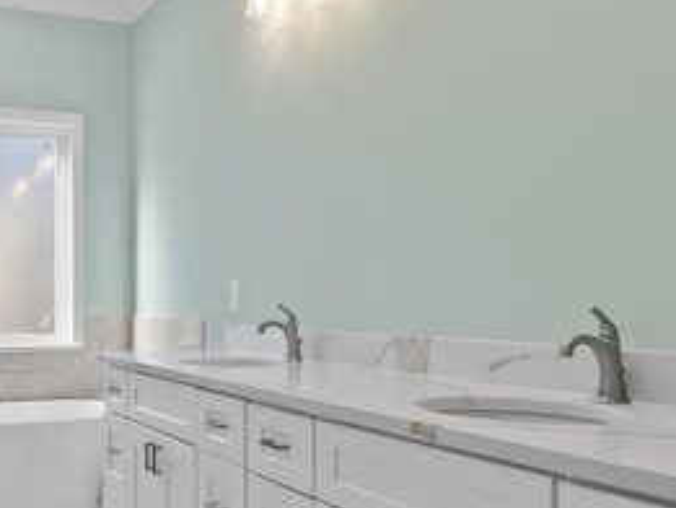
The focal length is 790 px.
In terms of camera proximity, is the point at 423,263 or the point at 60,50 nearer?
the point at 423,263

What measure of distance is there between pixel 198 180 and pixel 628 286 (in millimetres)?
2248

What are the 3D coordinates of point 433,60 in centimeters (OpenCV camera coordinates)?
(24, -52, 227)

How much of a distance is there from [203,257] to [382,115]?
4.53ft

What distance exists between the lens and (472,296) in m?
2.13

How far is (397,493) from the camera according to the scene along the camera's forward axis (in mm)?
1407

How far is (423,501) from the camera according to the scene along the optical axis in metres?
1.35

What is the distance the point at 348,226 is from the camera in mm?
2586

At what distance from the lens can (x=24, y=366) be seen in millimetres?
3982

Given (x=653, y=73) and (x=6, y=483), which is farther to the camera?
(x=6, y=483)

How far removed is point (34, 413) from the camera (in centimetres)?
383

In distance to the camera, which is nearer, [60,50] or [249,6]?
[249,6]

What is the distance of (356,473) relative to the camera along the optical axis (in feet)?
4.96

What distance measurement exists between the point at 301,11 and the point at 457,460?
77.4 inches

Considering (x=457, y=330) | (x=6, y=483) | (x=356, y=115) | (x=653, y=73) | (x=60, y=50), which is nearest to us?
(x=653, y=73)

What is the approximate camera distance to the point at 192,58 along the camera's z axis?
3.67m

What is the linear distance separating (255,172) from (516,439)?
83.2 inches

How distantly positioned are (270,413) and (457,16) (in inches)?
45.0

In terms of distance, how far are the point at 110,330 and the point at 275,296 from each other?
1697mm

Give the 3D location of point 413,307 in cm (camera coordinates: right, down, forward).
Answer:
(20, 15, 232)

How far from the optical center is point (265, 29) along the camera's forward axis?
3055 millimetres

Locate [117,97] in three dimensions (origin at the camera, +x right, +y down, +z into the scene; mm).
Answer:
(-1247, -886, 4373)

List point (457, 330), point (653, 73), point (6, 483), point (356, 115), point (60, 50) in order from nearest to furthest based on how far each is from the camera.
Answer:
point (653, 73), point (457, 330), point (356, 115), point (6, 483), point (60, 50)
